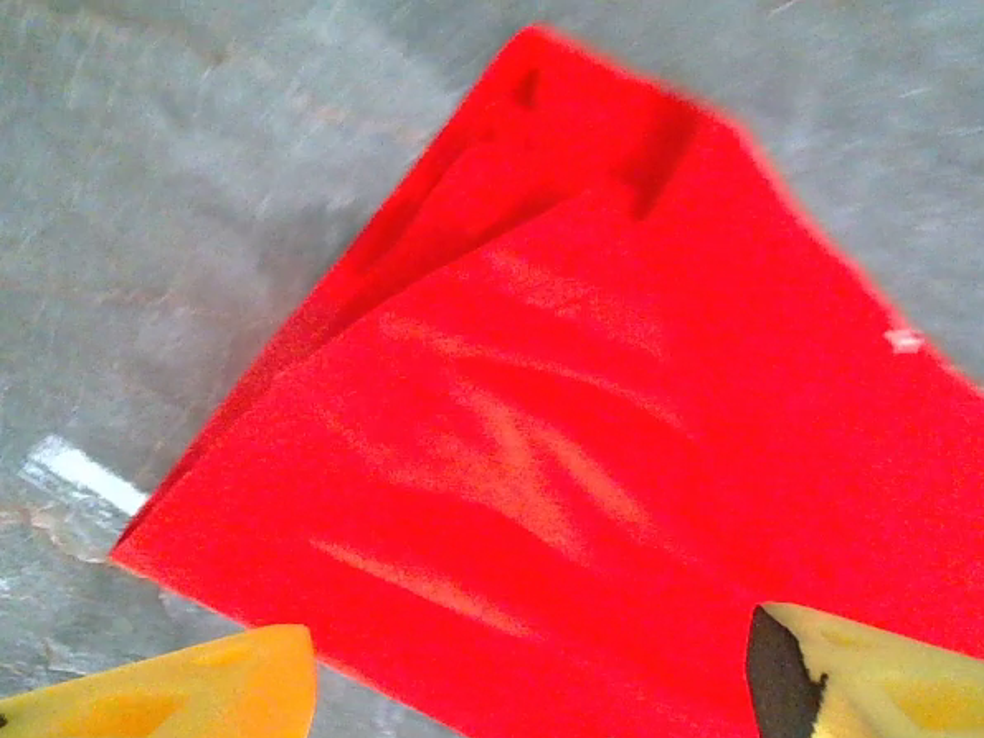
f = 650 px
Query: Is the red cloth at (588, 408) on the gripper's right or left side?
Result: Looks like right.
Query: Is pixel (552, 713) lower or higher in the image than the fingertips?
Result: In the image, pixel (552, 713) appears lower than the fingertips.
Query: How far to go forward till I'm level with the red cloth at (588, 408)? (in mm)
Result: Approx. 76 mm.
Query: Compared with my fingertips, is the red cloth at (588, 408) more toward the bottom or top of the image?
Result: The red cloth at (588, 408) is closer to the top edge than the fingertips.
